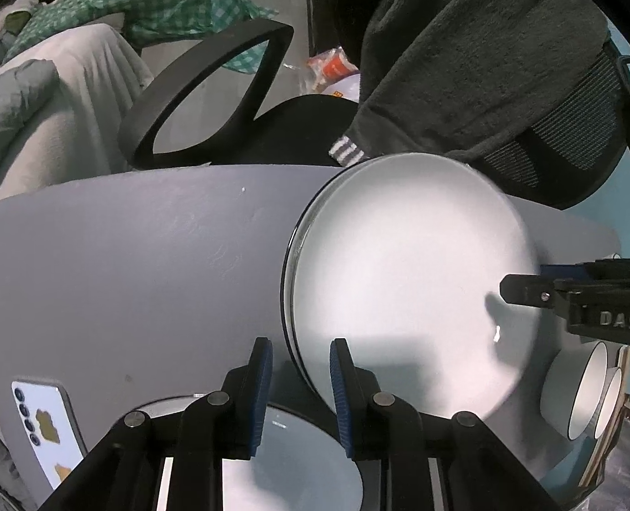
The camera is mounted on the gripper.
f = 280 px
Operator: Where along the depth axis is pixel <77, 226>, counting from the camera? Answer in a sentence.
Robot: Pixel <77, 226> sits about 140 millimeters away.
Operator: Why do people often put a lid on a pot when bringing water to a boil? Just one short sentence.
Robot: A lid traps heat and steam, so the water boils faster and less energy is wasted.
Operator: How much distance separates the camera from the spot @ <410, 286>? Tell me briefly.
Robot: Roughly 147 millimeters.
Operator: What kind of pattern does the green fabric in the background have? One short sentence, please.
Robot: It has a green and white checked pattern.
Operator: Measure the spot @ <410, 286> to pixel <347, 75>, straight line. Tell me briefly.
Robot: Best guess: 797 millimeters.
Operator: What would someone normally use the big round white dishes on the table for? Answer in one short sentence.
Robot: They are normally used for serving or eating food.
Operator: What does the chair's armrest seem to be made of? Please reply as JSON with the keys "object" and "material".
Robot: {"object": "chair armrest", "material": "plastic"}
